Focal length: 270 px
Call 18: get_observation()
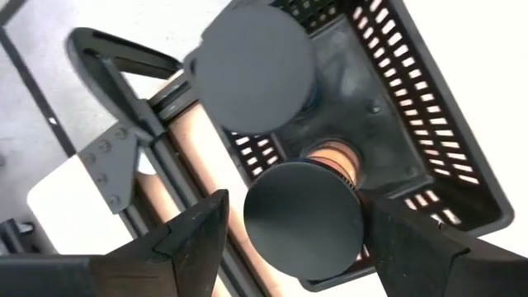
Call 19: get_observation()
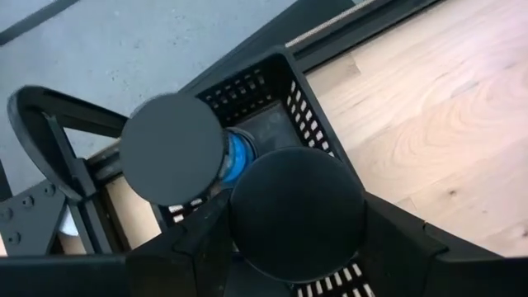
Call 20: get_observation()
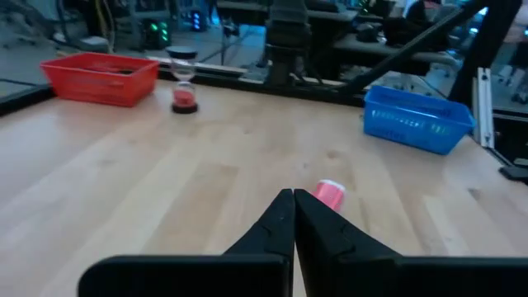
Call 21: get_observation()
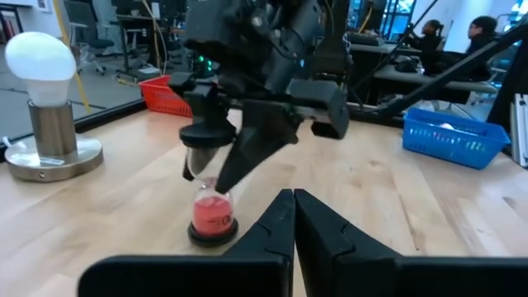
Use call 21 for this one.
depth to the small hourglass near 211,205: 23.5 cm
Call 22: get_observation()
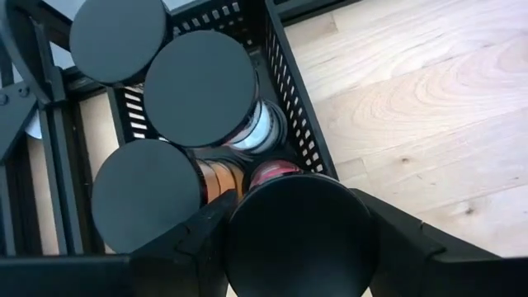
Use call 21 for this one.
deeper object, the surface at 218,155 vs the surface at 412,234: the surface at 412,234
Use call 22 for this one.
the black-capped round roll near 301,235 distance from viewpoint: 7.8 cm
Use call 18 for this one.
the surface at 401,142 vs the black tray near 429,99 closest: the black tray near 429,99
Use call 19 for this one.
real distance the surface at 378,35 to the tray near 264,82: 9.8 cm
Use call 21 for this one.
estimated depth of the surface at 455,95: 84.6 cm
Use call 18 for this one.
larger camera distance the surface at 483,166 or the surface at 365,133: the surface at 365,133
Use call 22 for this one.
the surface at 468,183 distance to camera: 17.5 cm
